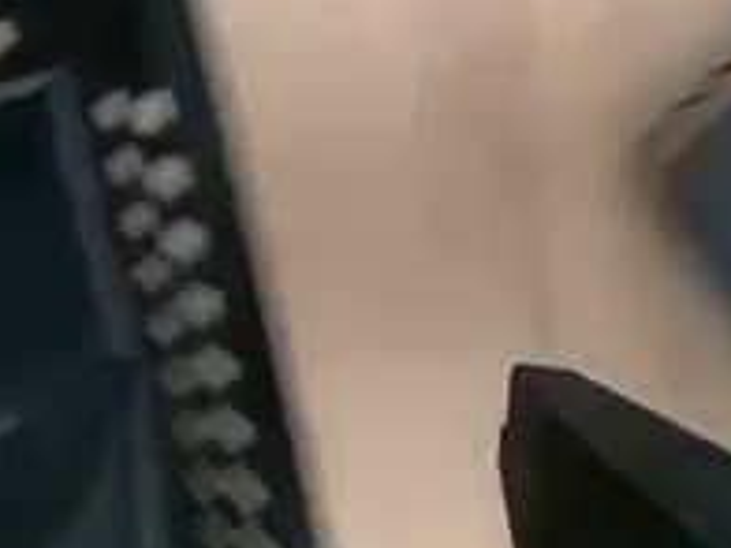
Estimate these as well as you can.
Prompt: Please determine whether the point at (54,266) is closer to the camera than the point at (16,464).
Response: nope

Prompt: I'd like the distance from the camera to the point at (598,9). Use a full sentence.
Response: The distance between the camera and the point at (598,9) comes out to 17 centimetres.

Prompt: Camera-to-point at (326,300) range? Use a full sentence.
Response: The point at (326,300) lies at roughly 17 centimetres from the camera.

Prompt: What's the distance between the point at (113,520) and the point at (54,266)? Use a full sentence.
Response: Measured in 3D, the distance from the point at (113,520) to the point at (54,266) is 7 centimetres.

Prompt: What's the camera's distance to the point at (113,520)? Use a full sentence.
Response: Along the camera's viewing axis, the point at (113,520) is 9 centimetres out.

Prompt: depth of the point at (95,322)
Use a full sentence.
Response: In camera coordinates, the point at (95,322) has a depth of 16 centimetres.

Prompt: In three-dimensional space, how far apart are the point at (95,322) and the point at (16,464)? Use a full sentence.
Response: From the point at (95,322) to the point at (16,464) it is 8 centimetres.

Prompt: I'd like the distance from the camera to the point at (658,326). Use a full sentence.
Response: The range from the camera to the point at (658,326) is 18 centimetres.

